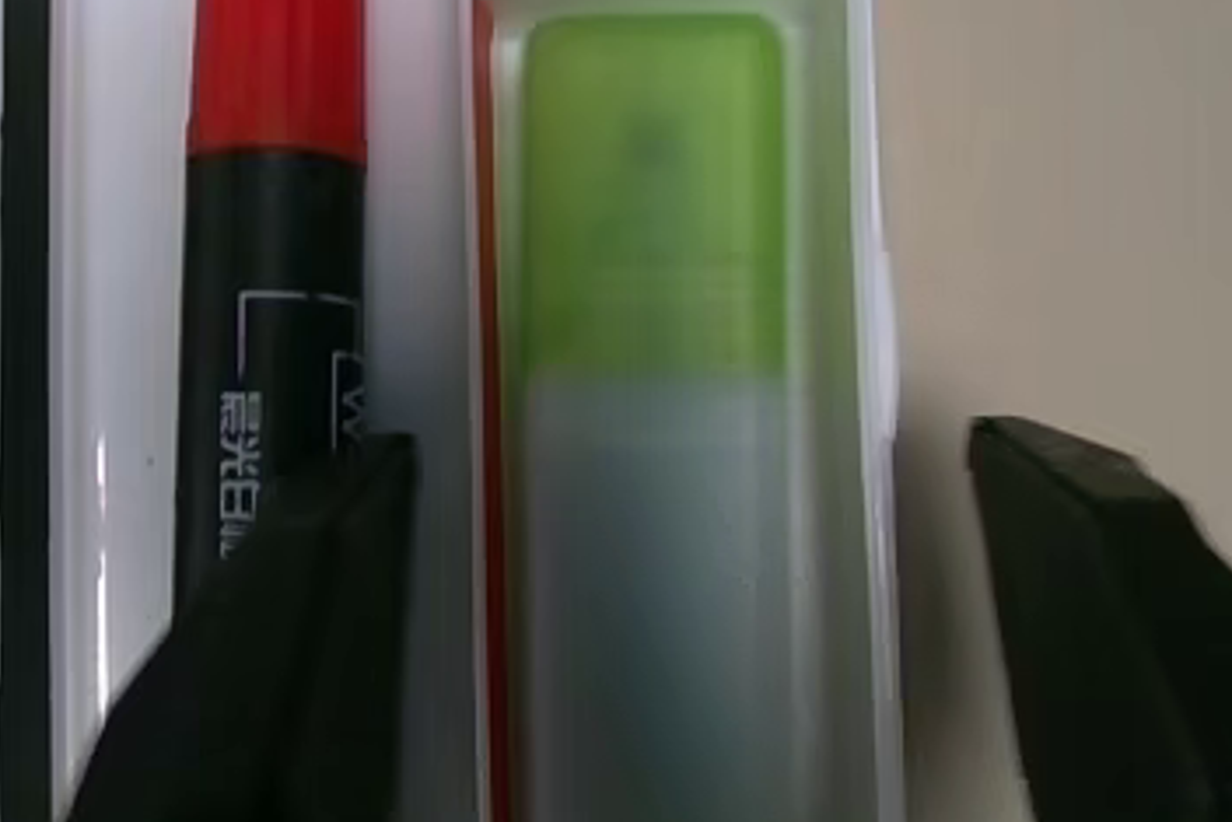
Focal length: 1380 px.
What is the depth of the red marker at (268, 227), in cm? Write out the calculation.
Physical span ~ 1.7 cm
Endpoints: (187, 225), (362, 231)
Span in pixels = sqrt((362 - 187)**2 + (231 - 225)**2) = 175 px
Depth = focal length * physical span / span in pixels = 1380 * 1.7 / 175 = 13.4 cm
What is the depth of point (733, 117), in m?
0.13
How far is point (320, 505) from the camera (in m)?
0.10
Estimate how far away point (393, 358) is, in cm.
13.9
